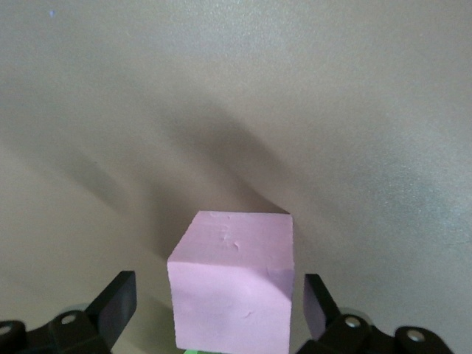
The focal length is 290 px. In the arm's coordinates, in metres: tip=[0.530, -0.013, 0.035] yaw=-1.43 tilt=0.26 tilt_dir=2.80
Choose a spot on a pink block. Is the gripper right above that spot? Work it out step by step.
Pink block: at (232, 283)
Going straight down, the gripper lands at: (220, 288)
Offset right in the picture ≈ 0.010 m
Offset up in the picture ≈ 0.018 m
Picture right, in the arm's axes = (cos(yaw), sin(yaw)) = (cos(-1.43), sin(-1.43)) = (0.140, -0.990)
Picture up, in the arm's axes = (-sin(yaw), cos(yaw)) = (0.990, 0.140)
Move = offset right · picture right + offset up · picture up = 0.010 · (0.140, -0.990) + 0.018 · (0.990, 0.140) = (0.019, -0.007) m
Target = tip + move = (0.530, -0.013) + (0.019, -0.007) = (0.549, -0.020) m
Distance to move = √(0.019² + (-0.007)²) = 0.02025 m
Lined up (within 0.02 m)? 0.02025 ≥ 0.02, so no
